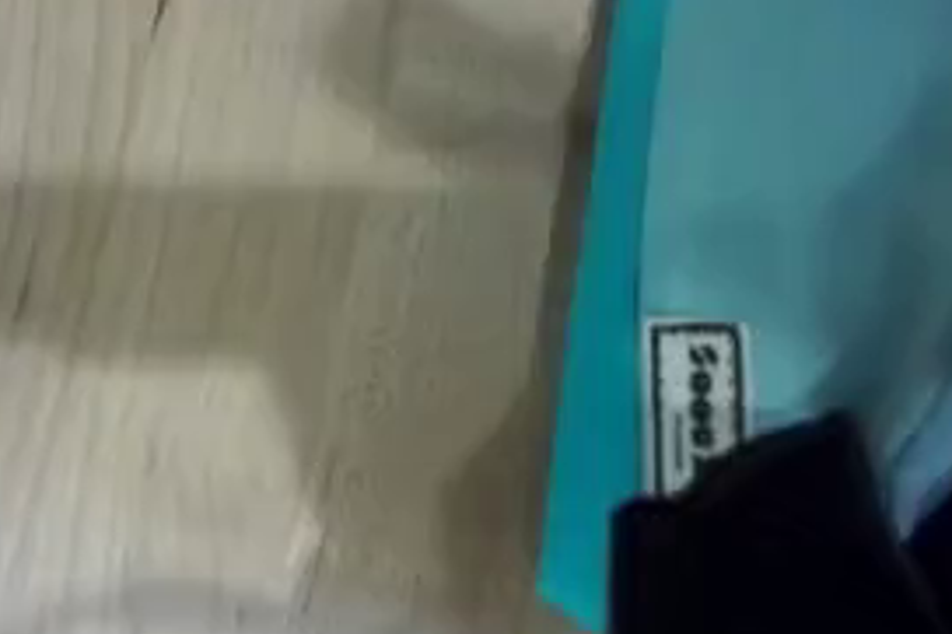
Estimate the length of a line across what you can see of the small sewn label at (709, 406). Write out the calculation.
Actual size ≈ 1.7 cm
Endpoints: (645, 406), (747, 406)
Size in pixels = 747 - 645 = 102 px
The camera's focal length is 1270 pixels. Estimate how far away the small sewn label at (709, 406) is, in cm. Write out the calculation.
Depth = focal length * actual size / size in pixels = 1270 * 1.7 / 102 = 21.2 cm
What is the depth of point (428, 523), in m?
0.25
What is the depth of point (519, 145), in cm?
25.8
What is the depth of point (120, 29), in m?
0.24
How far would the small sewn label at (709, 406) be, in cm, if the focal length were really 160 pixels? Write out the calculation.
Depth = focal length * actual size / size in pixels = 160 * 1.7 / 102 = 2.7 cm
